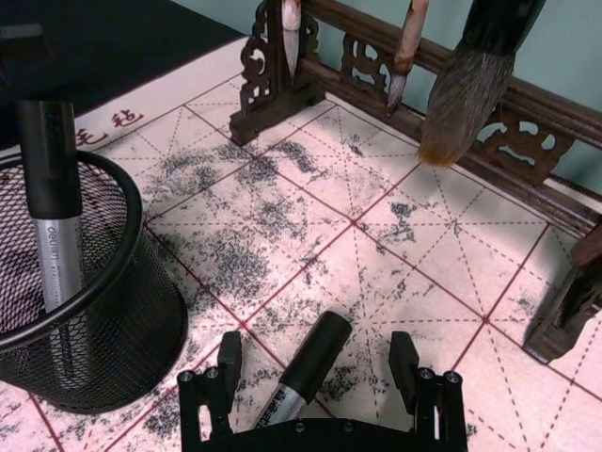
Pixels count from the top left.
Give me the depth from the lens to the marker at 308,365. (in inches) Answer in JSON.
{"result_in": 7.1}
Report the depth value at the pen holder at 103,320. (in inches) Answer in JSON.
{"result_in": 5.2}
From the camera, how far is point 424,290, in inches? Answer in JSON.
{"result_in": 8.7}
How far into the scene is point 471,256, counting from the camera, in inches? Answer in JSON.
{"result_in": 9.3}
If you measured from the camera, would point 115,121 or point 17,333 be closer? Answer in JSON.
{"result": "point 17,333"}
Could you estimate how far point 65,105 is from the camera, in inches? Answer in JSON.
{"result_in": 5.3}
